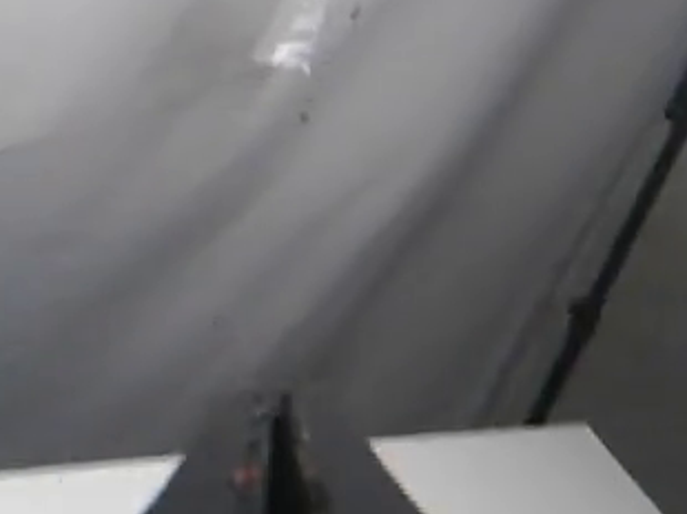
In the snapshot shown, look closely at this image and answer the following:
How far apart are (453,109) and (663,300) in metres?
2.147

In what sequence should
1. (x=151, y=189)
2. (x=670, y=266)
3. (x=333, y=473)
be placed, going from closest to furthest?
(x=333, y=473), (x=151, y=189), (x=670, y=266)

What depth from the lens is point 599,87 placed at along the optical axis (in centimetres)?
127.3

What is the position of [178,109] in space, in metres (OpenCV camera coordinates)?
(-0.151, -0.135, 0.988)

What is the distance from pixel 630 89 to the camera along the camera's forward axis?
130.4cm

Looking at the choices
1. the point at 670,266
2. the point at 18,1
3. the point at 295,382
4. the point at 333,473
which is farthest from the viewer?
the point at 670,266

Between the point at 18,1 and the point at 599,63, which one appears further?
the point at 599,63

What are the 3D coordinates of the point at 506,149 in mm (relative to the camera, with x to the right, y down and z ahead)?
(184, -122, 1251)

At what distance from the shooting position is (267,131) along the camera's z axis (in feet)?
3.467

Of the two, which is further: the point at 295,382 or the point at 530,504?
the point at 295,382

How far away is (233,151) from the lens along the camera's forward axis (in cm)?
105.1

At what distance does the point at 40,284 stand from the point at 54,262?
0.089 feet

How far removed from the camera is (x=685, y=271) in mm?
3257

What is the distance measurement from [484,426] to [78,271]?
29.58 inches

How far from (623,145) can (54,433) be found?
2.491ft

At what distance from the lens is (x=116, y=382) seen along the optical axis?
115.5 centimetres

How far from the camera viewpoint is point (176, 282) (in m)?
1.115

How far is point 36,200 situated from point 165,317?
22.3cm

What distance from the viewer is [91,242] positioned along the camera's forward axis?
1029 mm

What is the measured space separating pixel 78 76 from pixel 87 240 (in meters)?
0.180

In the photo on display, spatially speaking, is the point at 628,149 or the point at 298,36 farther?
the point at 628,149

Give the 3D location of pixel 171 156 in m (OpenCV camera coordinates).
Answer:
(-0.162, -0.095, 1.017)

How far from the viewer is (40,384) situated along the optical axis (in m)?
1.101
